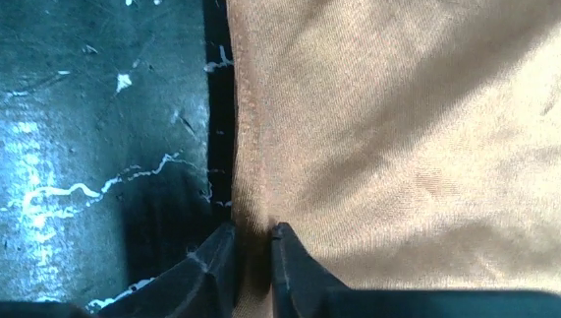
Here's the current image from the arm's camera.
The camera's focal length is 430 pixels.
Q1. Figure out the depth difference between the point at [309, 229] and the closer point at [222, 244]
Measure in cm.
A1. 4 cm

Q2. Which of these two is further from the camera: the point at [389, 122], the point at [135, 14]?
A2. the point at [389, 122]

Q3. Checking: how far is the point at [531, 194] from my camera right now (cm)?
A3. 19 cm

Q4. Does the point at [378, 271] sit beyond the 13 cm mark from the camera? Answer yes or no.
A4. yes

Q5. Work out how far the point at [355, 244] is from the point at [135, 14]. Measure in cm.
A5. 11 cm

Q6. What's the depth to the point at [355, 244] (cm)?
A6. 17 cm

Q7. distance the point at [531, 194] and the point at [378, 271]
Measure in cm.
A7. 8 cm

Q8. If I drew a straight line from the point at [222, 244] to the point at [309, 229], how long would it be (cm)?
A8. 5 cm

